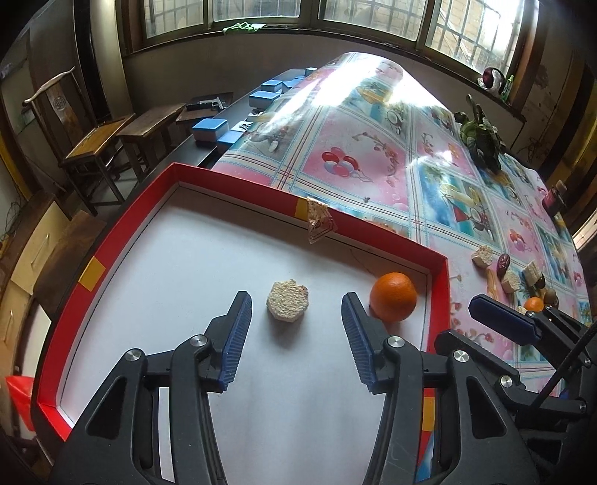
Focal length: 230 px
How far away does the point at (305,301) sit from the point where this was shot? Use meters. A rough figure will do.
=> The point at (305,301) sits about 0.14 m away.
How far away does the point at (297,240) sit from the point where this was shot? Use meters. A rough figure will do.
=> The point at (297,240) sits about 0.19 m away.
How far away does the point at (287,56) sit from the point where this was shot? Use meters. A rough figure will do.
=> The point at (287,56) sits about 0.92 m away.
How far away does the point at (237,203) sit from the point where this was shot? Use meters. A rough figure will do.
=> The point at (237,203) sits about 0.20 m away.
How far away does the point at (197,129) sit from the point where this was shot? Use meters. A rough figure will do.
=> The point at (197,129) sits about 0.25 m away.
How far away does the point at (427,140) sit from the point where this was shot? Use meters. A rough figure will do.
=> The point at (427,140) sits about 0.33 m away.
